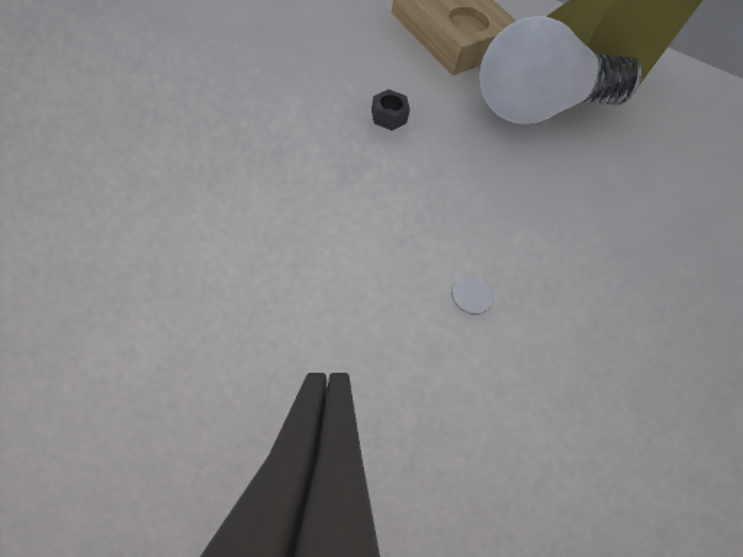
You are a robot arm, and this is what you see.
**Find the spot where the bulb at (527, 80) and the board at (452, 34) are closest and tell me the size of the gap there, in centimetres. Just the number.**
1.5

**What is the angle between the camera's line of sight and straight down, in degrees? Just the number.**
29

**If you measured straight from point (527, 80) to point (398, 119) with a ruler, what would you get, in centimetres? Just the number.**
6.9

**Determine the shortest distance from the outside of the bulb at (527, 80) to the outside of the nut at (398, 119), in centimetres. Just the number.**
4.2

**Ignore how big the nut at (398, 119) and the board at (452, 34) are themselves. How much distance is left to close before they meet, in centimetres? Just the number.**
4.8

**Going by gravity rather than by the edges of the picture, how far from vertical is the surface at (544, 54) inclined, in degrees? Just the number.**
54

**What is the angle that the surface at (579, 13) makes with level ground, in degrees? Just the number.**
90

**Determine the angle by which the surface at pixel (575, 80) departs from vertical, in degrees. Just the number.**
27

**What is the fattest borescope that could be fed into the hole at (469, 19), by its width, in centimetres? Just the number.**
2.6

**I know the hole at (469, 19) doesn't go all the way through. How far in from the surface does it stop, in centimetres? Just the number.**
0.5

